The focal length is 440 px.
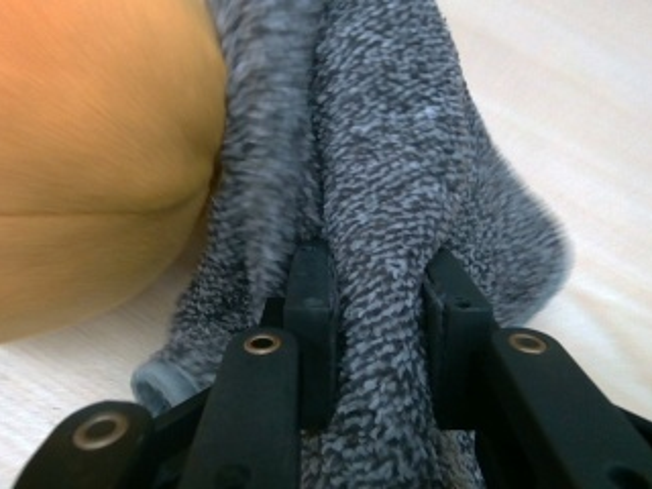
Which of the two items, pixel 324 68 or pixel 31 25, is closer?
pixel 31 25

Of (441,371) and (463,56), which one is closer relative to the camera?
(441,371)

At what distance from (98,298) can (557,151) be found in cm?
17.5

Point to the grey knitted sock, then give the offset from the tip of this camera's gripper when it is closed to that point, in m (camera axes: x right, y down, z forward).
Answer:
[388,184], offset (0.003, -0.019, -0.021)

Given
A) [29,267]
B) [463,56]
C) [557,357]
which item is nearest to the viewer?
[557,357]

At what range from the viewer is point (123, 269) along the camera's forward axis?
10.6 cm

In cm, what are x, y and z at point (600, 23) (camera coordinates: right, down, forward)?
(13.3, -10.7, 21.2)

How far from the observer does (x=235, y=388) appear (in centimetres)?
6.1

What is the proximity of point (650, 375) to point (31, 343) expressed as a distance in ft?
0.67

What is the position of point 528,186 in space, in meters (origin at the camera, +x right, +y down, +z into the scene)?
(0.080, -0.023, 0.174)

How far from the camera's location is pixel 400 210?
0.09 m

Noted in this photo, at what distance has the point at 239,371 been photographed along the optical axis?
0.211 ft

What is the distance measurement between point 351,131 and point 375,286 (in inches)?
1.34

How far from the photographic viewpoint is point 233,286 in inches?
3.89

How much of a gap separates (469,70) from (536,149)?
1.75 inches

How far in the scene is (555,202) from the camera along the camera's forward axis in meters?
0.17

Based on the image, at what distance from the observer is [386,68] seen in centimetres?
9.5

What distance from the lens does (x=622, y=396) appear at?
5.92 inches
